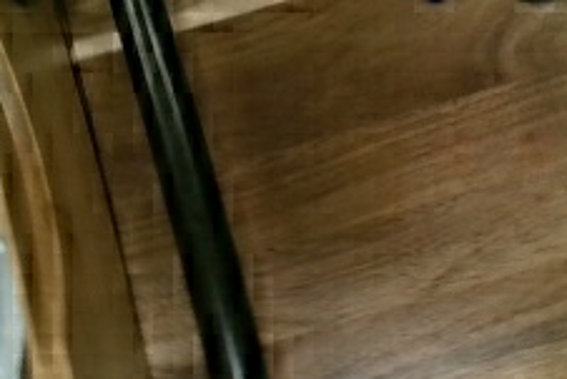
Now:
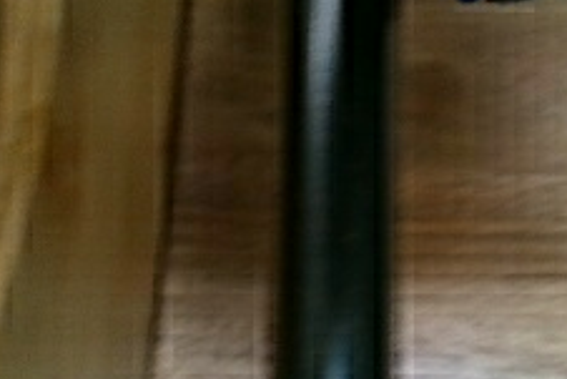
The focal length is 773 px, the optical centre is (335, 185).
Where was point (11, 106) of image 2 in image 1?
[35, 206]
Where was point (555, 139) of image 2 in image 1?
[307, 120]
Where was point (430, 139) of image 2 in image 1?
[243, 143]
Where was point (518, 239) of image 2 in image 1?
[304, 179]
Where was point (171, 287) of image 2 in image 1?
[134, 270]
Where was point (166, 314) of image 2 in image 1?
[137, 285]
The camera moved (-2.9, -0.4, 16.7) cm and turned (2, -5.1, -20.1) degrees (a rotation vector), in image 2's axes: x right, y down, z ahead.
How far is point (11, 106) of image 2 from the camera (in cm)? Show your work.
Match in image 1: (35, 206)
Lens distortion: small
Without the rotation = (35, 206) rotated by (-2, 5.1, 20.1) degrees = (117, 142)
Parallax in x = 117 - 11 = 106 px
Pixels from centre = 117 - 335 = -218 px
Depth = (focal length * move right - pixels from centre * move ahead) / parallax = (773 * (-2.9) - (-218) * 16.7) / 106 = (-2241.7 - (-3640.6)) / 106 = 1398.9 / 106 = 13.2 cm
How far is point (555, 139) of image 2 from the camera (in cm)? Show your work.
Match in image 1: (307, 120)
Lens distortion: small
Without the rotation = (307, 120) rotated by (-2, 5.1, 20.1) degrees = (394, 153)
Parallax in x = 394 - 555 = -161 px
Pixels from centre = 394 - 335 = 59 px
Depth = (focal length * move right - pixels from centre * move ahead) / parallax = (773 * (-2.9) - 59 * 16.7) / (-161) = (-2241.7 - 985.3) / (-161) = -3227 / (-161) = 20.0 cm
